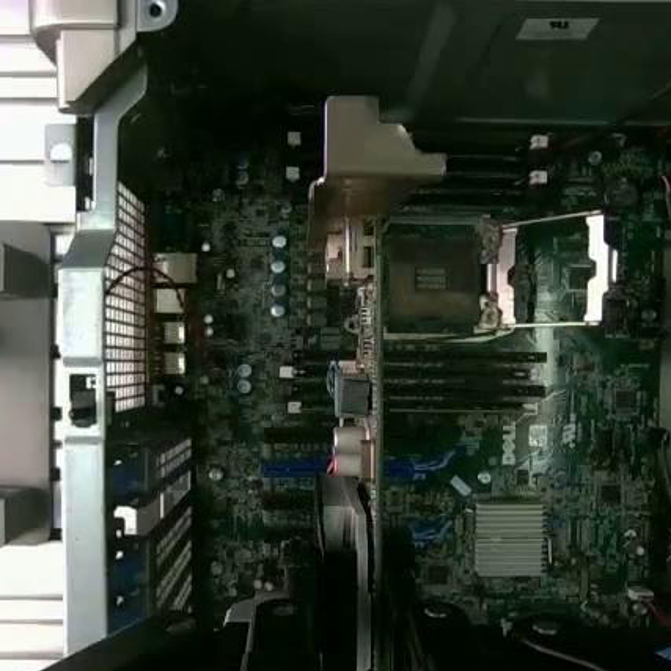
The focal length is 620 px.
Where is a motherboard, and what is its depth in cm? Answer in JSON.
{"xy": [500, 326], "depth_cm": 36.9}
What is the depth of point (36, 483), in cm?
40.1
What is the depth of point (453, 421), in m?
0.381
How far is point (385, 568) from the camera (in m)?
0.140
